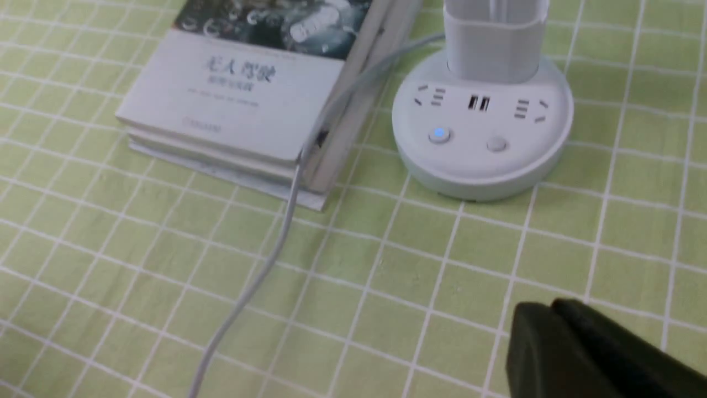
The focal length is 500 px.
**Question:** How far does point column 336, row 163 lie from the point of view of this shot? Give it in centimetres. Number only.
**Answer:** 41.7

**Question:** Point column 481, row 282 — depth? Give it in centimetres. Number only.
**Answer:** 35.6

**Question:** Point column 159, row 173 and point column 536, row 177: which one is nearer to the camera?
**Answer:** point column 536, row 177

**Question:** Checking: how far is point column 259, row 40 from my camera right now? Give it in centimetres. Number only.
**Answer:** 44.7

**Question:** I want to know how far point column 426, row 82 is from the camera. Give it in centimetres. Number only.
**Answer:** 40.5

